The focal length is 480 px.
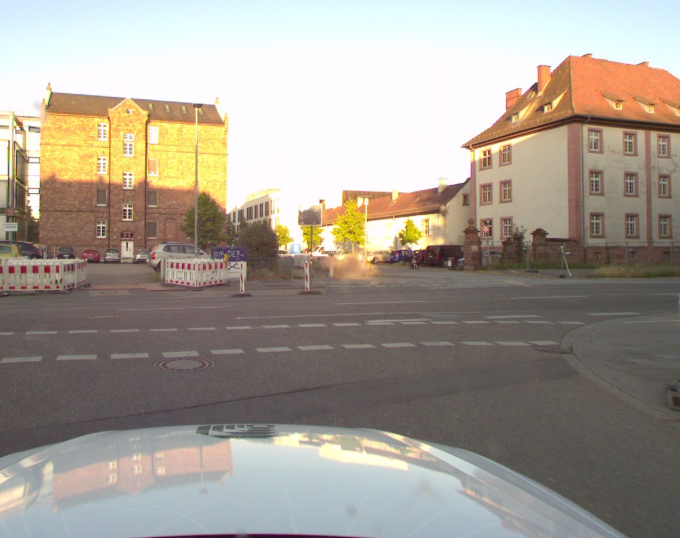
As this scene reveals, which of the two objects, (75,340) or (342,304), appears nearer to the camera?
(75,340)

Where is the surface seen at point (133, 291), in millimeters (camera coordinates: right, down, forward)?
(-7647, 868, 16616)

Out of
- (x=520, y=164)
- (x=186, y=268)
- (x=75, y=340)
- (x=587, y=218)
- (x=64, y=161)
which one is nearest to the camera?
(x=75, y=340)

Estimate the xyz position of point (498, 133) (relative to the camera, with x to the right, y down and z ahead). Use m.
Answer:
(13.68, -12.33, 47.93)

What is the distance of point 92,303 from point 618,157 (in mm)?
43088

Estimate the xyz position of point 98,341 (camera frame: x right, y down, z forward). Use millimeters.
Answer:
(-3628, 1098, 6666)

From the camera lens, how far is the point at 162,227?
55.2 meters

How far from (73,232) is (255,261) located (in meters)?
36.6

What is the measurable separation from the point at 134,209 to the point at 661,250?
50.2m

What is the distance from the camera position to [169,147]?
5527 centimetres

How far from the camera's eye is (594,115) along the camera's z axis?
4169cm

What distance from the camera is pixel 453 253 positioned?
4601 cm

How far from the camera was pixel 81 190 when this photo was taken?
50661 mm

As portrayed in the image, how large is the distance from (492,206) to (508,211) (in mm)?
1842

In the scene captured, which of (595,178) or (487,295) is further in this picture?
(595,178)

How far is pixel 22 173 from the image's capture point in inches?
2022

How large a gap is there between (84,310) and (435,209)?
47801 millimetres

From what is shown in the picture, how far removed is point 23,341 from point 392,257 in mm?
47172

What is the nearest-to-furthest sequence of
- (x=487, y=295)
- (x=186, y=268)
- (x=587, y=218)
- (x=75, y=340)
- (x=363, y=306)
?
(x=75, y=340) → (x=363, y=306) → (x=487, y=295) → (x=186, y=268) → (x=587, y=218)

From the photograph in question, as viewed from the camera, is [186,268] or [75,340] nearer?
[75,340]

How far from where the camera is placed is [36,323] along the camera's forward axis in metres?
8.18

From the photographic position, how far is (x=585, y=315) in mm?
12359

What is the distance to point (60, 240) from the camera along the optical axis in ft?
163
